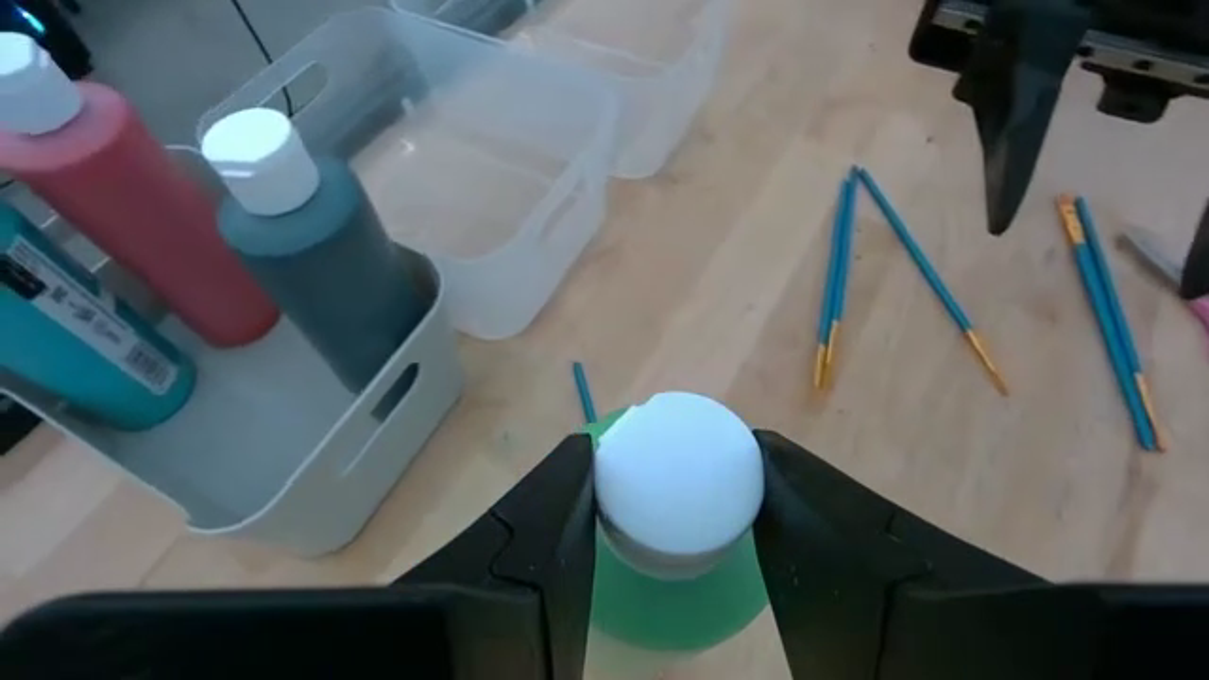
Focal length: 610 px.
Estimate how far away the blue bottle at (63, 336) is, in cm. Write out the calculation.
Actual size ≈ 4.8 cm
Endpoints: (28, 378), (103, 291)
Size in the image = √((103 − 28)² + (378 − 291)²) = 115 px
Distance from the camera = focal length × actual size ÷ size in the image = 610 × 4.8 ÷ 115 = 25.5 cm
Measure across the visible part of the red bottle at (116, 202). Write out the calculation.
Actual size ≈ 4.9 cm
Endpoints: (88, 237), (162, 149)
Size in the image = √((162 − 88)² + (237 − 149)²) = 115 px
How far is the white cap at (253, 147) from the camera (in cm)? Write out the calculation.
Actual size ≈ 3.4 cm
Endpoints: (229, 115), (296, 206)
Size in the image = √((296 − 229)² + (206 − 115)²) = 113 px
Distance from the camera = focal length × actual size ÷ size in the image = 610 × 3.4 ÷ 113 = 18.4 cm
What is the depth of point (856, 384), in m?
0.33
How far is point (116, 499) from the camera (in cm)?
30.2
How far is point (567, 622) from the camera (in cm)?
7.3
